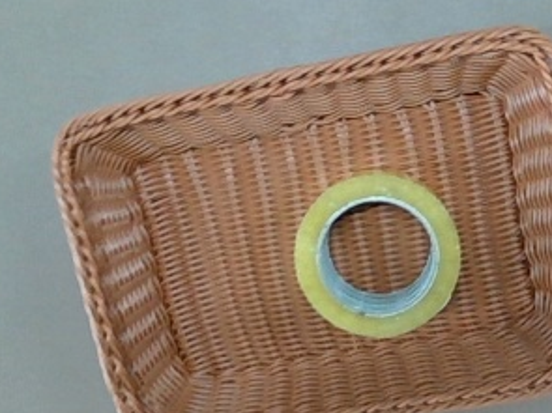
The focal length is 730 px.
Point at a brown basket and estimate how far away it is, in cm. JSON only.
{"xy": [188, 191], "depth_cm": 53.9}
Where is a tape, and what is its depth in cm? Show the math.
Location: (367, 313)
Endpoints: (294, 255), (459, 255)
Size in the image = 459 - 294 = 165 px
Physical size ~ 11.1 cm
Distance from the camera = focal length * physical size / size in the image = 730 * 11.1 / 165 = 49.1 cm
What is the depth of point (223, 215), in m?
0.54
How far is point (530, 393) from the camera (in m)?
0.48
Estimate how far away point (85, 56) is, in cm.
52.2
